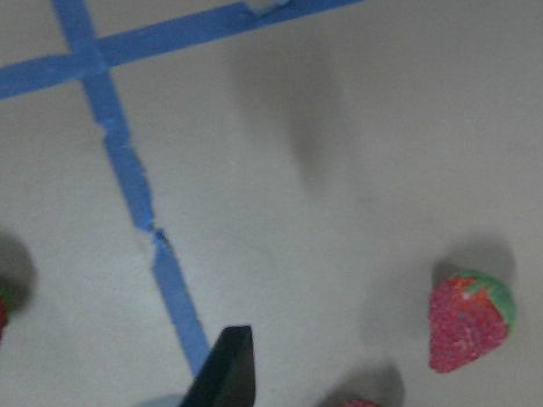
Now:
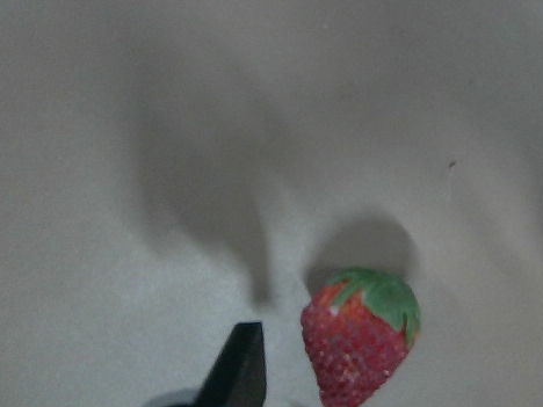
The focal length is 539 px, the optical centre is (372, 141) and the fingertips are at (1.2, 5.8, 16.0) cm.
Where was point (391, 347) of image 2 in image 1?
[498, 333]
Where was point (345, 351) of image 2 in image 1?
[467, 325]
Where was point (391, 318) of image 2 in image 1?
[505, 313]
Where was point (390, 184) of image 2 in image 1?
[516, 220]
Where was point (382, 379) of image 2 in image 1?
[481, 354]
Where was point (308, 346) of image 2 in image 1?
[434, 314]
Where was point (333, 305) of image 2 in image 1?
[465, 292]
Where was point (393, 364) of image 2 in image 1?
[492, 346]
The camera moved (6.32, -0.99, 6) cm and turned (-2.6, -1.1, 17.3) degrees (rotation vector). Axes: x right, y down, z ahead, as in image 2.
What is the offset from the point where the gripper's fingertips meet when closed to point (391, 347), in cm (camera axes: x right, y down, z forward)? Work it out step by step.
Match in image 1: (498, 333)
Lens distortion: small
With the camera's turn undone = (498, 333) rotated by (2.6, 1.1, -17.3) degrees = (555, 260)
Disparity in x = 555 - 391 = 164 px
Pixels from centre = 555 - 372 = 183 px
Depth = (focal length * move right - pixels from centre * move ahead) / disparity = (539 * 6.32 - 183 * 6) / 164 = (3406.48 - 1098) / 164 = 2308.48 / 164 = 14.1 cm
Right of the camera = (x - centre x) * depth / focal length = (391 - 372) * 14.1 / 539 = 0.5 cm
Down from the camera = (y - centre y) * depth / focal length = (347 - 141) * 14.1 / 539 = 5.4 cm
From the fingertips = (right, down, depth) - fingertips = (0.5, 5.4, 14.1) - (1.2, 5.8, 16.0) = (-0.7, -0.4, -1.9) cm
If I closed now, would that point be between the fingertips? yes
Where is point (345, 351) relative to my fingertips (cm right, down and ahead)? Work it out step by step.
Match in image 1: (467, 325)
Lens distortion: small
With the camera's turn undone = (467, 325) rotated by (2.6, 1.1, -17.3) degrees = (523, 262)
Disparity in x = 523 - 345 = 178 px
Pixels from centre = 523 - 372 = 151 px
Depth = (focal length * move right - pixels from centre * move ahead) / disparity = (539 * 6.32 - 151 * 6) / 178 = (3406.48 - 906) / 178 = 2500.48 / 178 = 14.0 cm
Right of the camera = (x - centre x) * depth / focal length = (345 - 372) * 14.0 / 539 = -0.7 cm
Down from the camera = (y - centre y) * depth / focal length = (351 - 141) * 14.0 / 539 = 5.5 cm
From the fingertips = (right, down, depth) - fingertips = (-0.7, 5.5, 14.0) - (1.2, 5.8, 16.0) = (-1.9, -0.3, -2.0) cm
If I closed now, would that point be between the fingertips? yes
